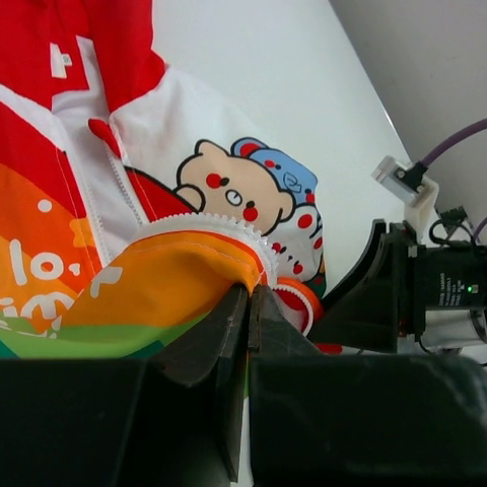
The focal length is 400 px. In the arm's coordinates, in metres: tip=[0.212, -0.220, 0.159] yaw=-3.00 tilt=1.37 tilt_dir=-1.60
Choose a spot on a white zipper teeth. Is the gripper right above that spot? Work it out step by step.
White zipper teeth: pixel (200, 222)
Spot straight below the gripper: (109, 350)
Offset right in the image ≈ -0.018 m (as if seen from straight overhead; perspective puts the point's pixel right of the landing spot)
Offset up in the image ≈ 0.027 m
Image right, in the arm's axes = (cos(yaw), sin(yaw)) = (cos(-3.00), sin(-3.00)) = (-0.990, -0.141)
Image up, in the arm's axes = (-sin(yaw), cos(yaw)) = (0.141, -0.990)
Move = offset right × image right + offset up × image up = -0.018 × (-0.990, -0.141) + 0.027 × (0.141, -0.990) = (0.022, -0.024) m
New position = tip + move = (0.212, -0.220) + (0.022, -0.024) = (0.234, -0.244) m
Distance to move = √(0.022² + (-0.024)²) = 0.033 m
Lined up (within 0.02 m)? 0.033 ≥ 0.02, so no
